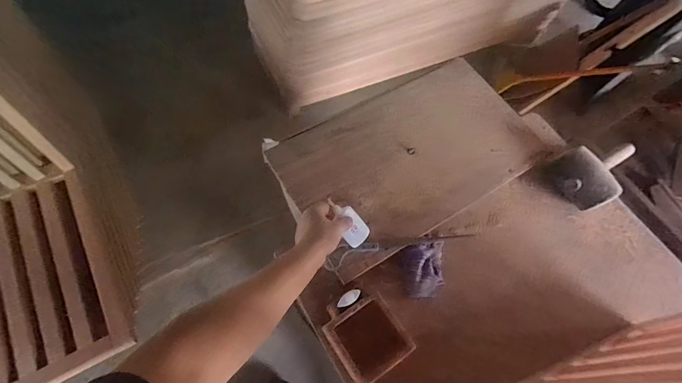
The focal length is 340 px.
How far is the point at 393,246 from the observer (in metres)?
0.693

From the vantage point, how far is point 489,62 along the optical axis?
183.5 centimetres

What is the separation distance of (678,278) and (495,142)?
0.477 meters

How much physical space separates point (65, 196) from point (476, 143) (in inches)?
44.67

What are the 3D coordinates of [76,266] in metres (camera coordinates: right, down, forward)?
(-0.693, 0.196, 0.827)

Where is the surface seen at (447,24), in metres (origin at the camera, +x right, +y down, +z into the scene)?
(0.471, -0.751, 1.558)

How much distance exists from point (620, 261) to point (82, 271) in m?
1.310

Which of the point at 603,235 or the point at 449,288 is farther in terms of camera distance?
the point at 603,235

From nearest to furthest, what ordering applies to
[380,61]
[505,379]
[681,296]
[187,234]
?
1. [505,379]
2. [681,296]
3. [187,234]
4. [380,61]

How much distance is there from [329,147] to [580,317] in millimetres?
638

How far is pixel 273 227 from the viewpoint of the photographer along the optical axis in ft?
4.950

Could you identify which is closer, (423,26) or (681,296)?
(681,296)

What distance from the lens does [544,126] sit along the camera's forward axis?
0.892 m

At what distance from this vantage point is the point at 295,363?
1.240 metres

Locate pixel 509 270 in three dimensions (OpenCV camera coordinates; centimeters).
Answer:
(36.0, 17.0, 74.3)

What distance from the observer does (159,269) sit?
3.977ft

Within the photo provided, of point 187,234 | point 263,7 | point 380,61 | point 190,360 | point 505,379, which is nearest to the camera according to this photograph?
point 190,360

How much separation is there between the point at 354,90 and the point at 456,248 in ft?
3.756

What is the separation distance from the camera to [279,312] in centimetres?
44.7

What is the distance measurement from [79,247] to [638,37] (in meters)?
2.070

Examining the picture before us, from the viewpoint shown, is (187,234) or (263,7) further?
(187,234)

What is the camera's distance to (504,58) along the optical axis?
73.26 inches

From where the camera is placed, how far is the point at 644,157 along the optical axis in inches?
65.82
